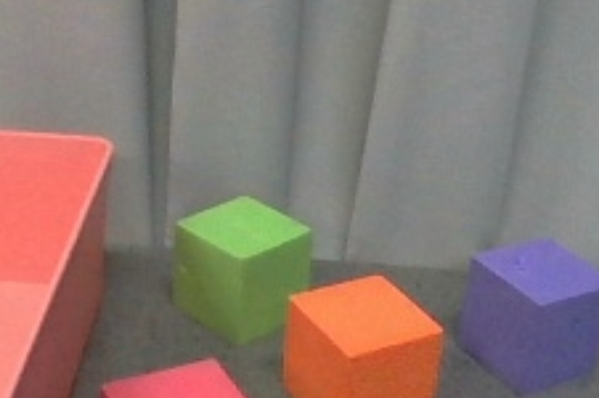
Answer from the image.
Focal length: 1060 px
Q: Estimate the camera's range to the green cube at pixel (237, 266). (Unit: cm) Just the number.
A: 61.1
